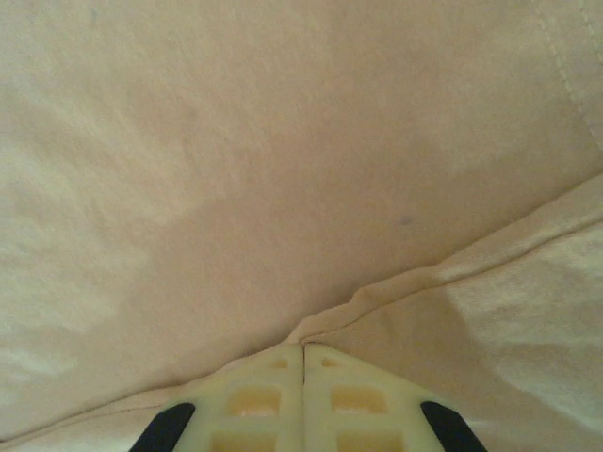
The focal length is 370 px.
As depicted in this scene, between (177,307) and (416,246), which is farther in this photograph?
(177,307)

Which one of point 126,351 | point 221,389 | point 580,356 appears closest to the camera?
point 221,389

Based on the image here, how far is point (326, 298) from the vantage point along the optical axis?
0.105 metres

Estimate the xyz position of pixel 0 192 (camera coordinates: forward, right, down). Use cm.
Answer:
(13.8, -11.5, -1.2)

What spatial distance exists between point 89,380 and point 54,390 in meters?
0.022

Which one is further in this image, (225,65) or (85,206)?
(85,206)

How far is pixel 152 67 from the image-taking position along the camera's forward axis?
0.347 feet

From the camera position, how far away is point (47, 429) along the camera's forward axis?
0.529ft

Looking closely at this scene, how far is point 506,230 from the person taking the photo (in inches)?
3.39

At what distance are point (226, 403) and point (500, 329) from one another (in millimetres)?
69

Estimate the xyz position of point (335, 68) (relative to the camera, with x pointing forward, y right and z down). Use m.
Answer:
(0.090, 0.007, -0.038)

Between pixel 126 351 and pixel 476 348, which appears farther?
pixel 126 351

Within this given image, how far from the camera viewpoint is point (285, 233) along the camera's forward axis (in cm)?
10.5

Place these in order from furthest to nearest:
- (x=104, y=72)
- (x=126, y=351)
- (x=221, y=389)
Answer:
(x=126, y=351)
(x=104, y=72)
(x=221, y=389)

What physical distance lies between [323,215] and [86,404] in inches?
5.26

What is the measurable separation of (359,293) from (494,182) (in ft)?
0.142

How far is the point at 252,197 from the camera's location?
0.105 m

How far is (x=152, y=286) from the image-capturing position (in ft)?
0.410

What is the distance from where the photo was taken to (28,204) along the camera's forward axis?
5.31 inches

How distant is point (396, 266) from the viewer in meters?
0.097

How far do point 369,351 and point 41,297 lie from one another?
0.425ft

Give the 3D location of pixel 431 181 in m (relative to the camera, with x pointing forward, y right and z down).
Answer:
(0.089, 0.031, -0.010)

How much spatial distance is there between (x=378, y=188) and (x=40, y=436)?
0.605 feet
